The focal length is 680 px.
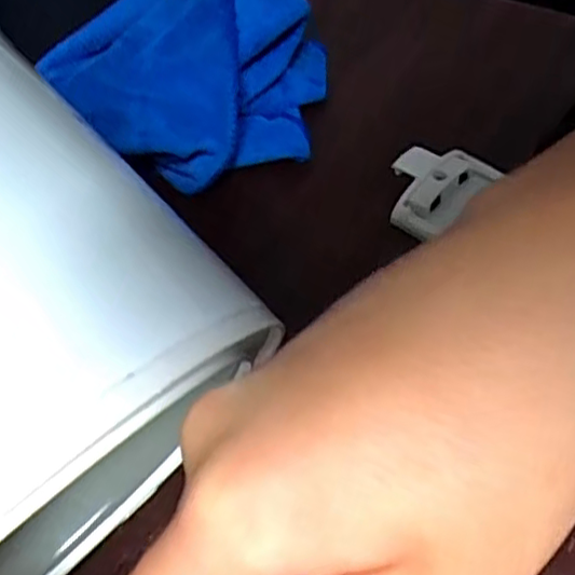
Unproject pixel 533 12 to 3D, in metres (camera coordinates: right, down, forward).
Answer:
(0.186, -0.208, 0.509)

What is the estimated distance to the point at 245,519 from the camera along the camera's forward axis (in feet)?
0.371

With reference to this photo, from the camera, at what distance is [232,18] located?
0.418m

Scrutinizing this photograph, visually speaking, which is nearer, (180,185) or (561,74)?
(180,185)

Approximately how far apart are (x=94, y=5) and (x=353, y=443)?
20.07 inches

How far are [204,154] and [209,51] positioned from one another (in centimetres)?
6.1

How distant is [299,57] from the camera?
0.468 metres

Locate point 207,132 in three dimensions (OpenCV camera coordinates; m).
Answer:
(-0.046, -0.090, 0.394)

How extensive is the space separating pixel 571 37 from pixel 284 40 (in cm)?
26.0

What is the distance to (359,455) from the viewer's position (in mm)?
115

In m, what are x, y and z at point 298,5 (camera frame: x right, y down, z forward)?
(0.007, -0.175, 0.421)

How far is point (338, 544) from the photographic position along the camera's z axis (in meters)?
0.113

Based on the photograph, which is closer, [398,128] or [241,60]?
[241,60]

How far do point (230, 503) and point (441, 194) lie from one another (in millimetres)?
320

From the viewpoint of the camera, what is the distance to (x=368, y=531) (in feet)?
0.369

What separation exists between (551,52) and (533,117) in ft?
0.462

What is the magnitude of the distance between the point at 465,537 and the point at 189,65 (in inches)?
13.24

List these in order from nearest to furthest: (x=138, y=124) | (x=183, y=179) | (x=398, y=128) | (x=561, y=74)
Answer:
(x=138, y=124) → (x=183, y=179) → (x=561, y=74) → (x=398, y=128)

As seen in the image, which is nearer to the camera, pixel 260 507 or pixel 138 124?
pixel 260 507

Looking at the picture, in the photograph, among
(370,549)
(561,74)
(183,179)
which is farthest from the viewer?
(561,74)

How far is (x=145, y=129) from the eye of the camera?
384 mm

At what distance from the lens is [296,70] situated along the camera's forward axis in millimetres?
466

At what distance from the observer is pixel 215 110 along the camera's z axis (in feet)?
1.300
